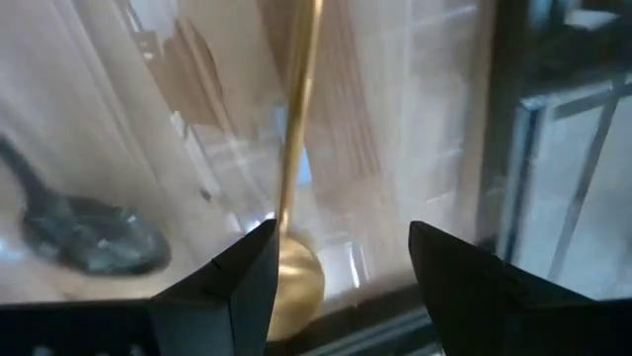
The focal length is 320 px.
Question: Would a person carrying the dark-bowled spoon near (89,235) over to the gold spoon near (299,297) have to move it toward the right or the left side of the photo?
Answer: Right

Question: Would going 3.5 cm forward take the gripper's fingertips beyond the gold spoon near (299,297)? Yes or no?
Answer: No

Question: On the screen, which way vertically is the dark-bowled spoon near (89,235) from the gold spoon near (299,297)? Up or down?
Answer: Up

